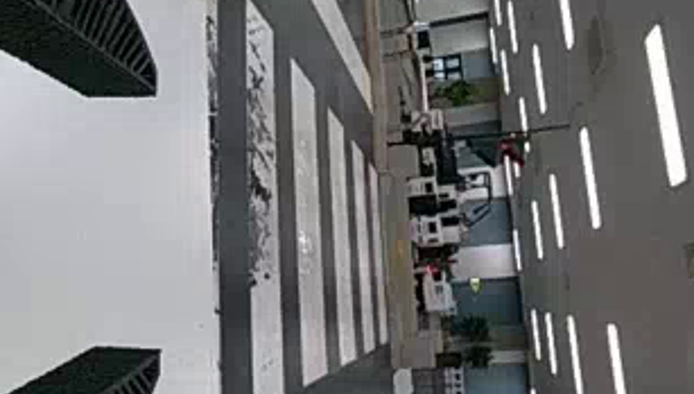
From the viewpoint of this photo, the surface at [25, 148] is 36.1 centimeters away.
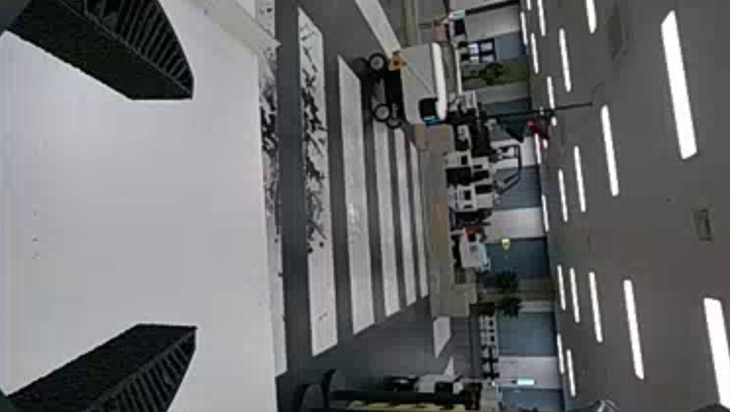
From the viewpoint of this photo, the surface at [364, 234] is 370.2 centimeters away.
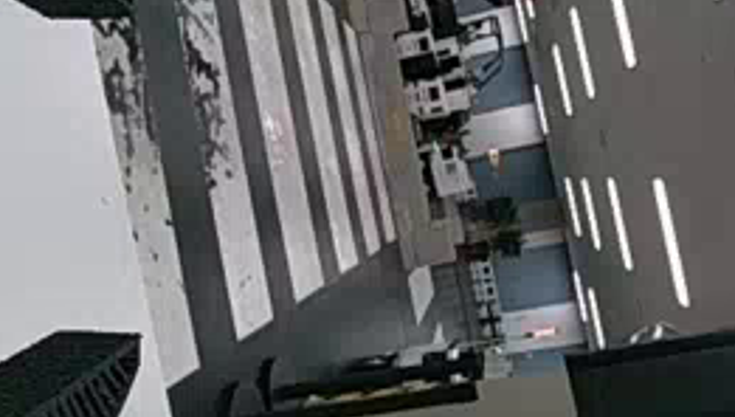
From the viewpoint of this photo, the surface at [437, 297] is 919.6 centimeters away.
